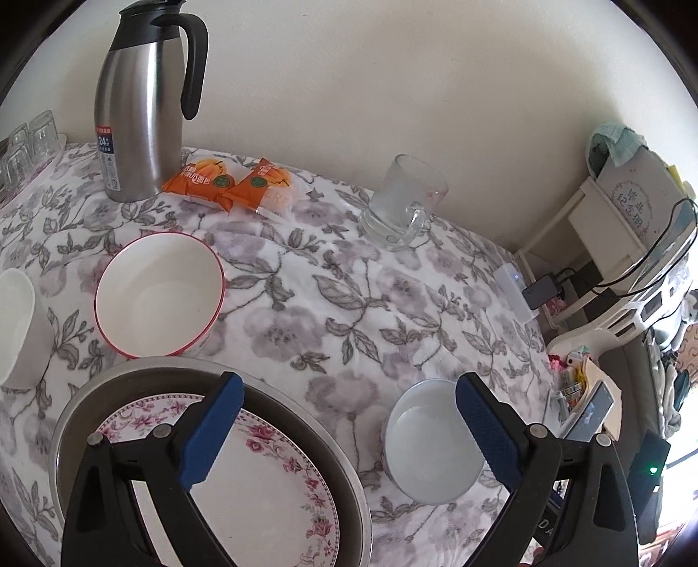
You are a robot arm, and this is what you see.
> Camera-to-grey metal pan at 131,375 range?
Looks like 12.8 centimetres.
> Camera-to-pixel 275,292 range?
Looks like 27.1 centimetres.
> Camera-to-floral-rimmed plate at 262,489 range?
Looks like 15.1 centimetres.
